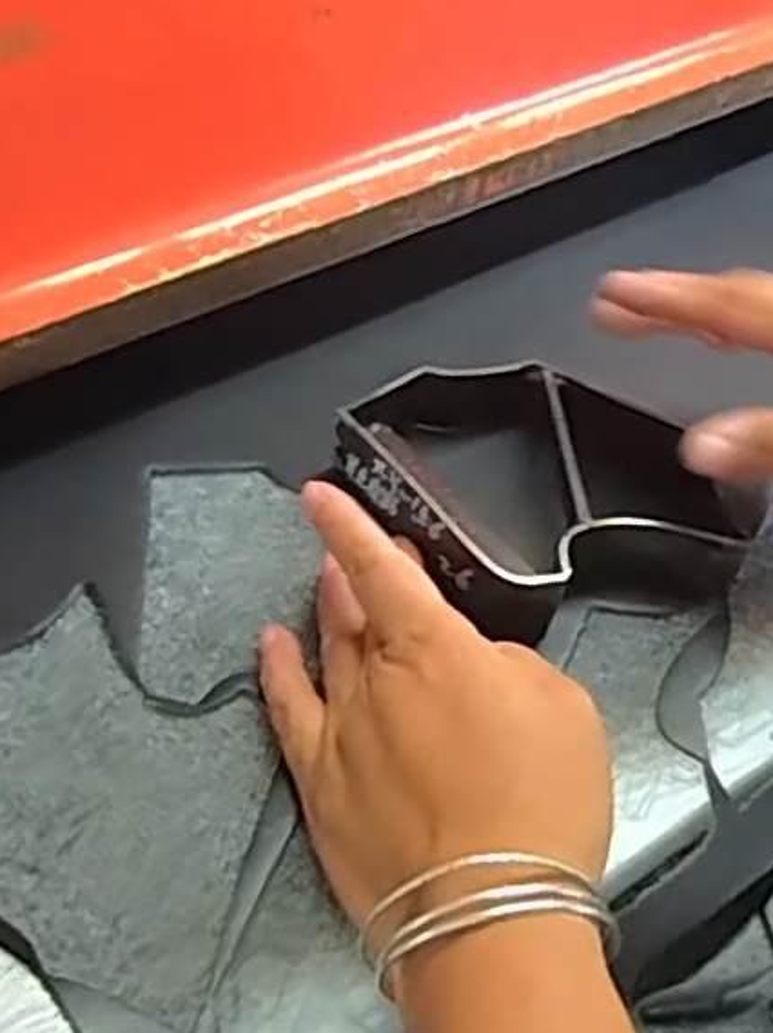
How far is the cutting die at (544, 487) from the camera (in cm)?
41.9
